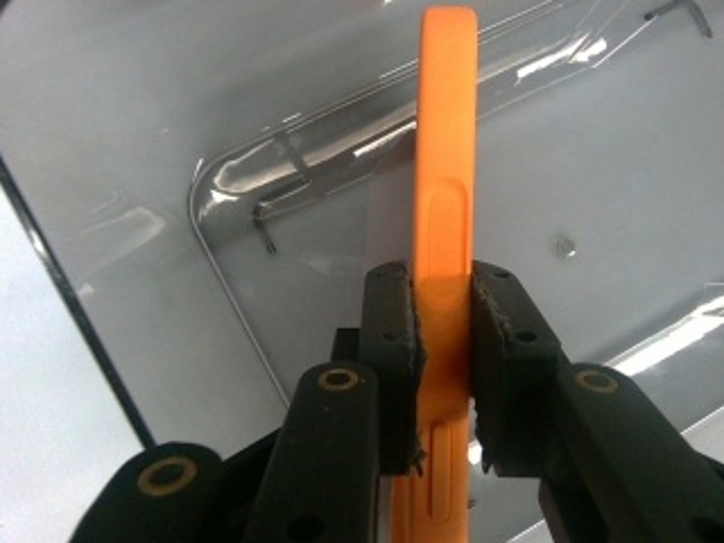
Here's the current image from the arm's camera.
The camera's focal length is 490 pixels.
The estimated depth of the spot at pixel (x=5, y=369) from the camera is 167 mm.
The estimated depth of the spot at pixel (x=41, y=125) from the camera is 170 mm.
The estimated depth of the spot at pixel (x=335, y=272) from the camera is 173 mm.
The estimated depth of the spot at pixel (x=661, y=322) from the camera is 179 mm.
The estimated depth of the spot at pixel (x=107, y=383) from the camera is 169 mm.
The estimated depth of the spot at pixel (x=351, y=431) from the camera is 61 mm.
